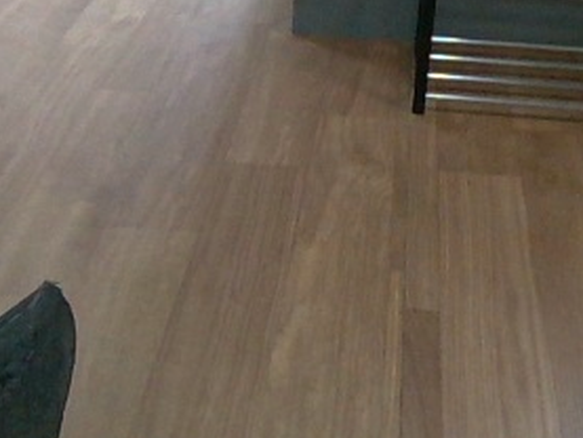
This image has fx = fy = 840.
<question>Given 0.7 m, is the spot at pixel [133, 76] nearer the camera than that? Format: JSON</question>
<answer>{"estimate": false}</answer>
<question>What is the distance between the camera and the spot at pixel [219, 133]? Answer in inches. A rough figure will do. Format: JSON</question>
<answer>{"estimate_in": 43}</answer>
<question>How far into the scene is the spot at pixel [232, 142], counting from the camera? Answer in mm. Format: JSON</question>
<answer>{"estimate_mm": 1090}</answer>
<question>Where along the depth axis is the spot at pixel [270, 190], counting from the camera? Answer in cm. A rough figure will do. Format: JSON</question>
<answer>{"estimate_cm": 100}</answer>
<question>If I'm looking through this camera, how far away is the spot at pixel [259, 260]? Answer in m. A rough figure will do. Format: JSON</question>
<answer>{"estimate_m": 0.90}</answer>
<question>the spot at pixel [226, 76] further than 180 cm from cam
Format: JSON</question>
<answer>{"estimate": false}</answer>
